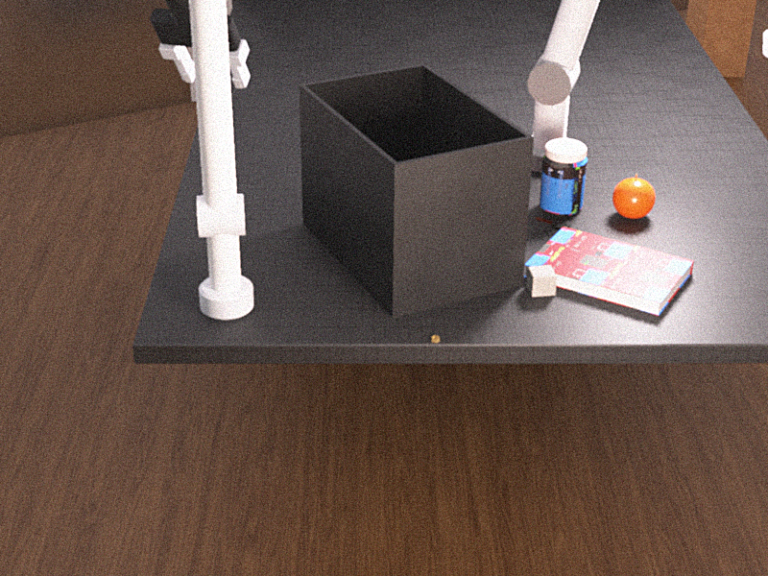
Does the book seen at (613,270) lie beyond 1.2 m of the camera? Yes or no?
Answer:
yes
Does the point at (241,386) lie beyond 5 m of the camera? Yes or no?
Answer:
no
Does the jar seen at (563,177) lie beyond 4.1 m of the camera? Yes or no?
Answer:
no
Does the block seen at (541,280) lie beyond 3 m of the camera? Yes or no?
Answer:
no
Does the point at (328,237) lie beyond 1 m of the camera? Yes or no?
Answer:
yes
